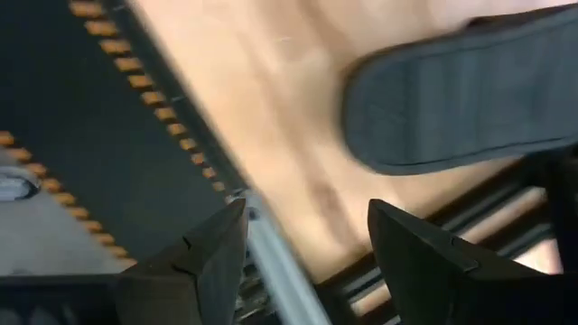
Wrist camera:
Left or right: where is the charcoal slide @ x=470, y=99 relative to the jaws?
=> right
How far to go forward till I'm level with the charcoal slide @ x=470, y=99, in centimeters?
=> 8
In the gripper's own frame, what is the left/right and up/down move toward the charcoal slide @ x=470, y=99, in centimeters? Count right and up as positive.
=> 10, 3
